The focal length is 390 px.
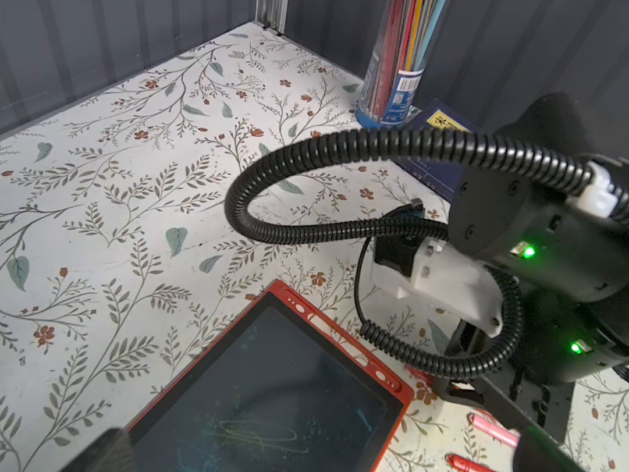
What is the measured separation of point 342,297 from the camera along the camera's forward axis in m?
0.354

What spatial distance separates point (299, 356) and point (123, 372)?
0.416 feet

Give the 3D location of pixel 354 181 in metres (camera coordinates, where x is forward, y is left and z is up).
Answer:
(0.448, -0.046, 0.059)

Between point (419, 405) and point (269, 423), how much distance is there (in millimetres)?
118

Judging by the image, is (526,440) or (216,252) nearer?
(526,440)

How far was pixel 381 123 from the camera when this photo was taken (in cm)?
49.9

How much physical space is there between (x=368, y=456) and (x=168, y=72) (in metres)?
0.470

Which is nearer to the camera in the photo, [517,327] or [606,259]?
[606,259]

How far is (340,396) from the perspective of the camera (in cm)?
29.7

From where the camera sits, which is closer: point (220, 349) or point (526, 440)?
point (526, 440)

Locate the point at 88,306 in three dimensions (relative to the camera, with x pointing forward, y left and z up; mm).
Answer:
(305, 173, -50)

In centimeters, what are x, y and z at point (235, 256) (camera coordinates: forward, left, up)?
(35.7, 7.1, -1.7)

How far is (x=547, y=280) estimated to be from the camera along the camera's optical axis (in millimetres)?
150

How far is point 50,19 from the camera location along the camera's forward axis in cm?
39.9

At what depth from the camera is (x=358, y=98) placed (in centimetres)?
55.4

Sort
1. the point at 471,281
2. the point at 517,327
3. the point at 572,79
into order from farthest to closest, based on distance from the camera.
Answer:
1. the point at 572,79
2. the point at 471,281
3. the point at 517,327

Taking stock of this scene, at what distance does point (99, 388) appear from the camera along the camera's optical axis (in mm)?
272

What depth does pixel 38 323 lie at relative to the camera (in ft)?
0.951

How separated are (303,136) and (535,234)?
1.229ft

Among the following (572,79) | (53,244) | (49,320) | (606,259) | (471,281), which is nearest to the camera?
(606,259)

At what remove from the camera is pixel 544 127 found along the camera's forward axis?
0.459ft

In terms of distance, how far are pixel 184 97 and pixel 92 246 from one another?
224mm

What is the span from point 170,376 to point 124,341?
0.044m
